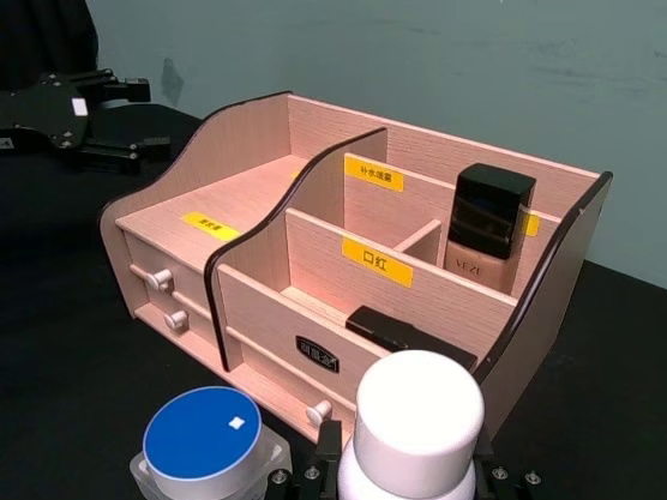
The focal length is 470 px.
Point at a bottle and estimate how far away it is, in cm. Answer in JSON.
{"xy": [486, 230], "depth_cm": 25.6}
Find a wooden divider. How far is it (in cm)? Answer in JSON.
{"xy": [449, 306], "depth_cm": 25.3}
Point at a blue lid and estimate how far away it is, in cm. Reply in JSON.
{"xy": [200, 434], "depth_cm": 22.0}
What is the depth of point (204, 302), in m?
0.303
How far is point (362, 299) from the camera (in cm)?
29.2
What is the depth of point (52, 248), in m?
0.443
